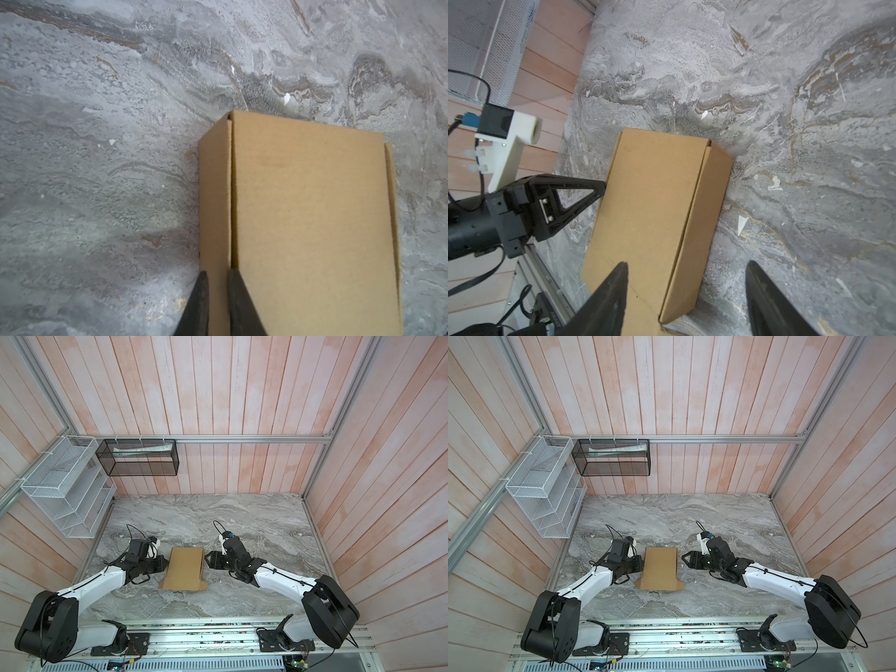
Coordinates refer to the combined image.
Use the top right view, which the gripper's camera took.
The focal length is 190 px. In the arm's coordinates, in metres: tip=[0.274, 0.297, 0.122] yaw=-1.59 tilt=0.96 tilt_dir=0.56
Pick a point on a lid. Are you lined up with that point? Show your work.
Lid: pixel (654, 204)
Where the gripper would land if lowered straight down: (753, 248)
Error right in the picture ≈ -0.081 m
Error up in the picture ≈ 0.040 m
Picture right, in the arm's axes = (cos(yaw), sin(yaw)) = (cos(-1.59), sin(-1.59)) = (-0.019, -1.000)
Picture up, in the arm's axes = (-sin(yaw), cos(yaw)) = (1.000, -0.019)
Move = error right × picture right + error up × picture up = -0.081 × (-0.019, -1.000) + 0.040 × (1.000, -0.019) = (0.042, 0.080) m
Target = tip + move = (0.274, 0.297) + (0.042, 0.080) = (0.316, 0.377) m
Length of the move = √(0.042² + 0.080²) = 0.090 m
Lined up (within 0.02 m)? 0.090 ≥ 0.02, so no
